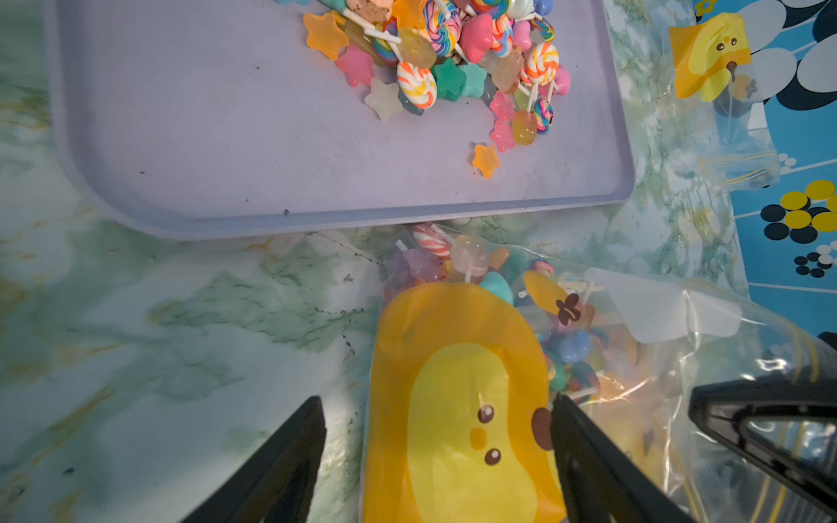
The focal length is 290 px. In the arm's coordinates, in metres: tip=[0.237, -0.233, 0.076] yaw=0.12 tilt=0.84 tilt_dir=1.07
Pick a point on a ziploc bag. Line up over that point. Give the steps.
Ziploc bag: at (452, 345)
Where the gripper would land: (379, 382)
Offset right in the image ≈ 0.025 m
Offset up in the image ≈ 0.015 m
Image right, in the arm's axes = (cos(yaw), sin(yaw)) = (cos(0.12), sin(0.12)) = (0.993, 0.120)
Image up, in the arm's axes = (-sin(yaw), cos(yaw)) = (-0.120, 0.993)
Move = offset right × image right + offset up × image up = 0.025 × (0.993, 0.120) + 0.015 × (-0.120, 0.993) = (0.023, 0.018) m
New position = tip + move = (0.237, -0.233) + (0.023, 0.018) = (0.260, -0.215) m
Length of the move = √(0.023² + 0.018²) = 0.029 m
Lined up to begin with (within 0.02 m)? 0.029 ≥ 0.02, so no
